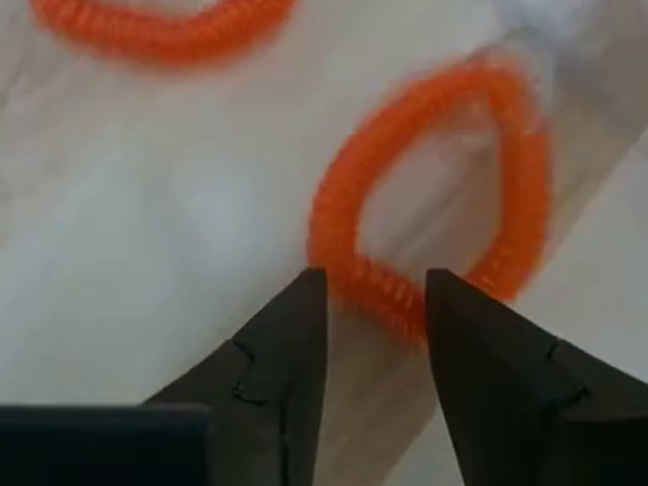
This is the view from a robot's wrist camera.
[request] Up or down from the gripper's aim in the wrist cam: how far to the orange-red keychain at column 430, row 200?
[reply] Up by 17 millimetres.
[request] How far forward must the end effector still travel before its fingertips draw level with the orange-red keychain at column 430, row 200?
[reply] 9 millimetres.
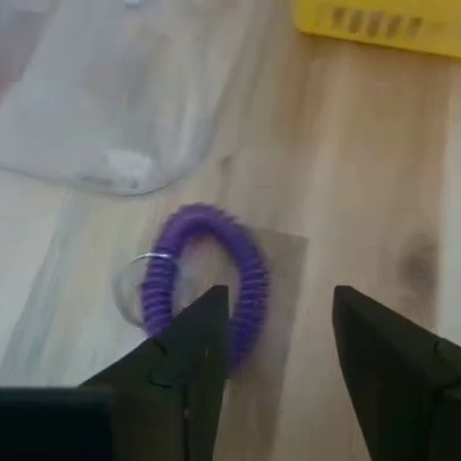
[request] How far forward must the end effector still travel before its fingertips draw level with the purple spring keychain at column 206, row 274?
[reply] 30 millimetres.
